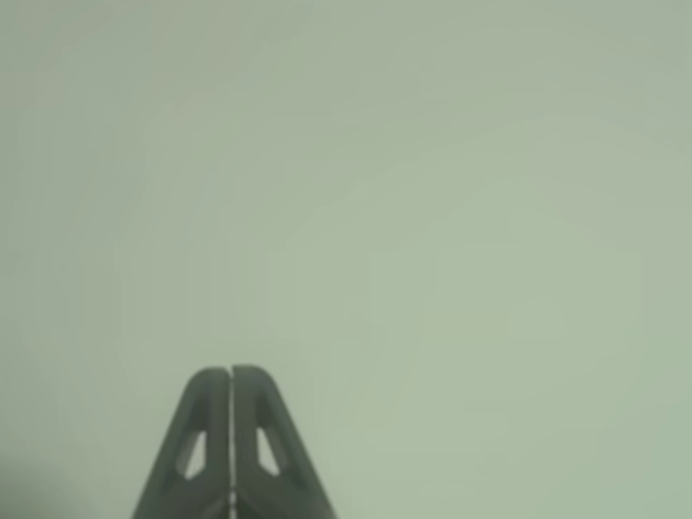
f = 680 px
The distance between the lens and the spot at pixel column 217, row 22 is 60.5 cm.
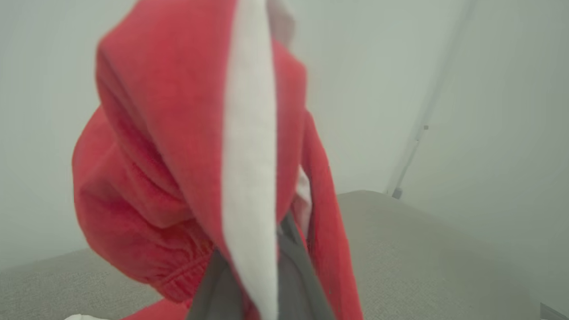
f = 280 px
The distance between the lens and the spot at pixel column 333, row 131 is 84.0 cm.
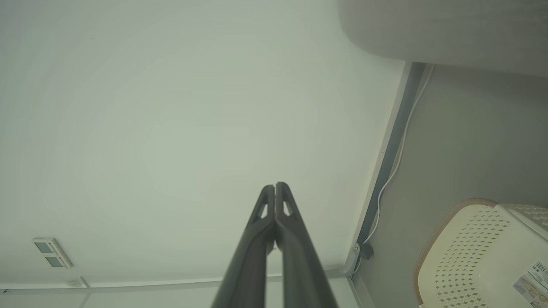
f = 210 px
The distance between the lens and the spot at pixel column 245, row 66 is 58.4 cm.
